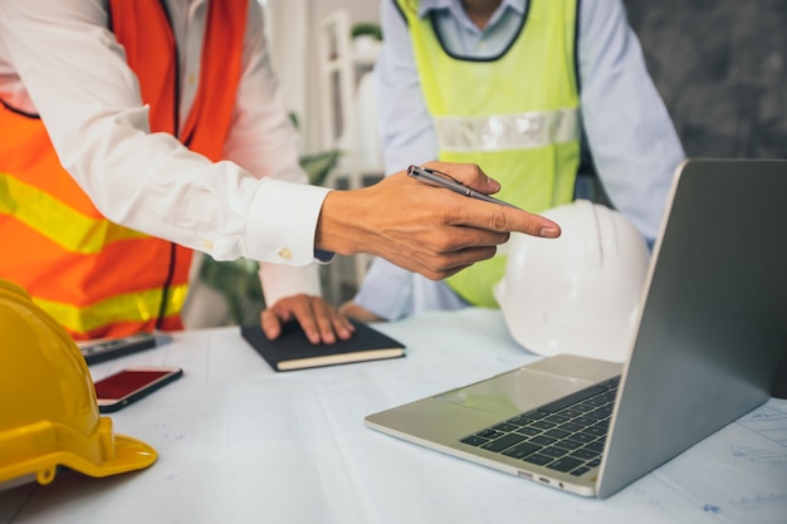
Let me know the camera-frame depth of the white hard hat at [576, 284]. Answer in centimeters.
130.1 cm
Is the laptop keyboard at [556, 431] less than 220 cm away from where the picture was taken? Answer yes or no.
yes
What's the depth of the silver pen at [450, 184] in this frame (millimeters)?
1043 mm
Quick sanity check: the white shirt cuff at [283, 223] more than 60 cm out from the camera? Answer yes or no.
yes
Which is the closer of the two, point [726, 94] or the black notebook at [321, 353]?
the black notebook at [321, 353]
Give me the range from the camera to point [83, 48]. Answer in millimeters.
1192 mm
